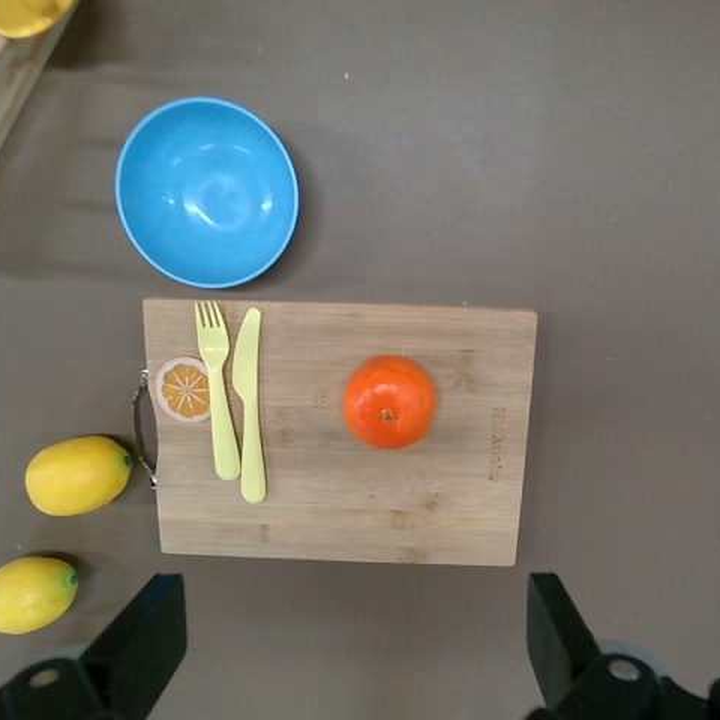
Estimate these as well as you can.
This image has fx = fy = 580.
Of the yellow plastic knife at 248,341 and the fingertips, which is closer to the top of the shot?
the yellow plastic knife at 248,341
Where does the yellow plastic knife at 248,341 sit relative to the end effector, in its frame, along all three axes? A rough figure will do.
left 4 in, up 2 in, forward 13 in
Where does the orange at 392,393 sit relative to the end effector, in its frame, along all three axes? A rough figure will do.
right 0 in, up 1 in, forward 11 in
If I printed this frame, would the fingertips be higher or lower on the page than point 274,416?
lower
